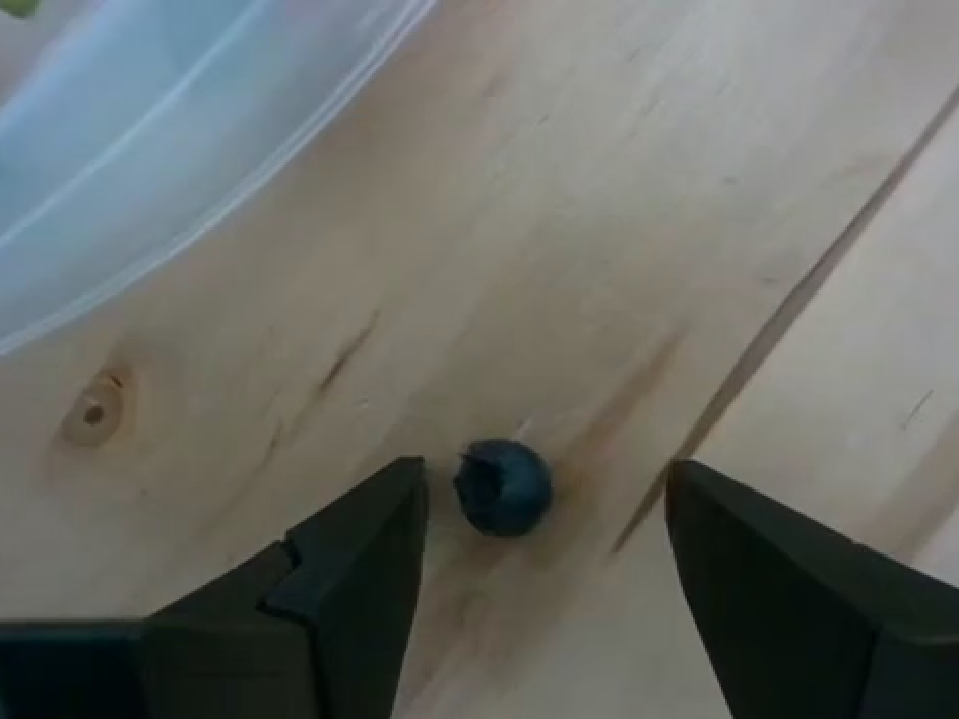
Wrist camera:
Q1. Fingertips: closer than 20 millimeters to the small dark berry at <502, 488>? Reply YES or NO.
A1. YES

